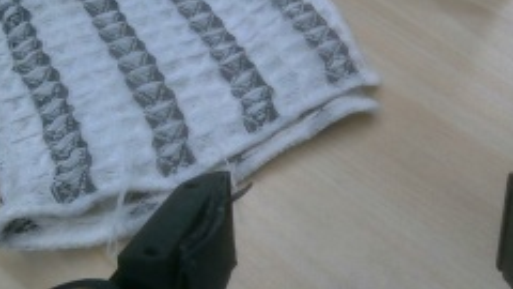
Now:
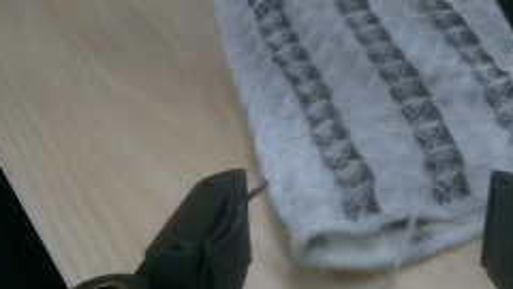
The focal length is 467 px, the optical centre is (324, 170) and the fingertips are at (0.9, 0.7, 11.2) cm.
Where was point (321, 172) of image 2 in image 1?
[46, 165]
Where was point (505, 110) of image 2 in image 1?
[240, 82]
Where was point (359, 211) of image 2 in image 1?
[79, 194]
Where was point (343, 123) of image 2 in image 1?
[75, 117]
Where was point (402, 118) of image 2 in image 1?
[136, 104]
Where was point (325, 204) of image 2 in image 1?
[31, 191]
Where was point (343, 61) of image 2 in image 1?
[84, 59]
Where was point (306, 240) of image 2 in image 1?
[0, 226]
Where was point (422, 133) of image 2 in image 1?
[154, 115]
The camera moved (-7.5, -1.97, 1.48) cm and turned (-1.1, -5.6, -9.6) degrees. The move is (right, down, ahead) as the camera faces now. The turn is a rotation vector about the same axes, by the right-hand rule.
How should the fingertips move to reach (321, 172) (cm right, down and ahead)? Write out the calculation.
Same point in image 1: (46, 165)
Lens distortion: small
Corrected for the turn = (46, 165) rotated by (1.1, 5.6, 9.6) degrees = (109, 116)
Shift in x = 109 - 321 = -212 px
Pixels from centre = 109 - 324 = -215 px
Depth = (focal length · move right - pixels from centre · move ahead) / shift = (467 · (-7.5) - (-215) · 1.48) / (-212) = (-3502.5 - (-318.2)) / (-212) = -3184.3 / (-212) = 15.0 cm
Right of the camera = (x - centre x) · depth / focal length = (321 - 324) · 15.0 / 467 = -0.1 cm
Down from the camera = (y - centre y) · depth / focal length = (172 - 170) · 15.0 / 467 = 0.1 cm
From the fingertips = (right, down, depth) - fingertips = (-0.1, 0.1, 15.0) - (0.9, 0.7, 11.2) = (-1.0, -0.6, 3.8) cm
Between the fingers? no
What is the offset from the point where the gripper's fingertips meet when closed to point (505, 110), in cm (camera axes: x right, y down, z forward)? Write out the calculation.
Same point in image 1: (240, 82)
Lens distortion: small
Corrected for the turn = (240, 82) rotated by (1.1, 5.6, 9.6) degrees = (302, 65)
Shift in x = 302 - 505 = -203 px
Pixels from centre = 302 - 324 = -22 px
Depth = (focal length · move right - pixels from centre · move ahead) / shift = (467 · (-7.5) - (-22) · 1.48) / (-203) = (-3502.5 - (-32.56)) / (-203) = -3469.94 / (-203) = 17.1 cm
Right of the camera = (x - centre x) · depth / focal length = (505 - 324) · 17.1 / 467 = 6.6 cm
Down from the camera = (y - centre y) · depth / focal length = (110 - 170) · 17.1 / 467 = -2.2 cm
From the fingertips = (right, down, depth) - fingertips = (6.6, -2.2, 17.1) - (0.9, 0.7, 11.2) = (5.7, -2.9, 5.9) cm
Between the fingers? no
